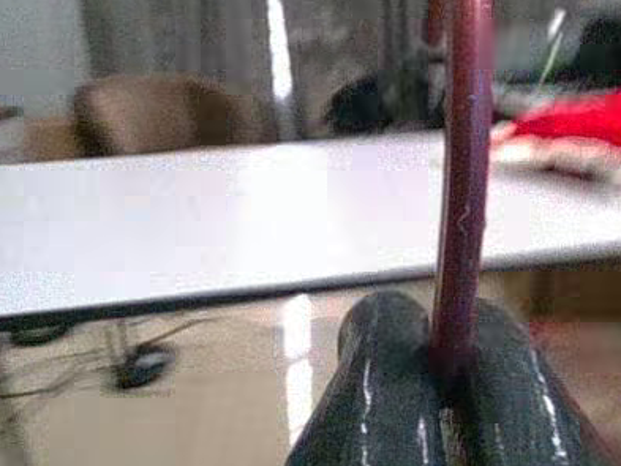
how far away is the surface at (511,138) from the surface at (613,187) I'd say 273 mm.
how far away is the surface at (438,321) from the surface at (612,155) I'd say 978 mm.
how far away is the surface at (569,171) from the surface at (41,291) I'd say 775 mm.
